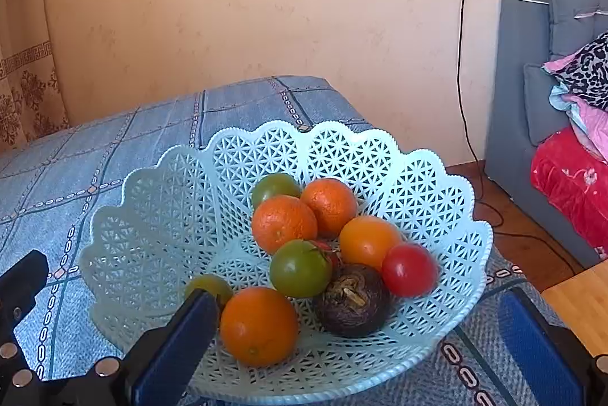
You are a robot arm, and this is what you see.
The green fruit at pixel [299, 267] has a width of 28 mm.
Given the orange fruit at pixel [258, 325] and the pale blue lattice basket, the farther one from the lens is the pale blue lattice basket.
The green fruit at pixel [299, 267] has a depth from the camera of 157 mm.
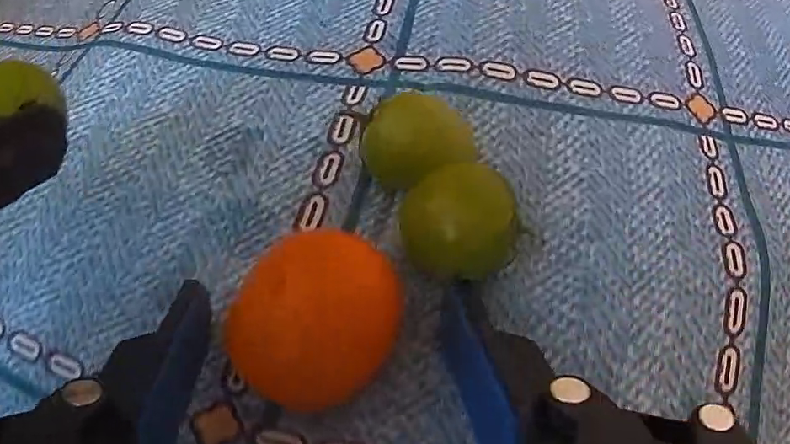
The round orange fruit has a width of 34 mm.
Given the blue bedspread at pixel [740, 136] and the round orange fruit, the farther one from the lens is the blue bedspread.
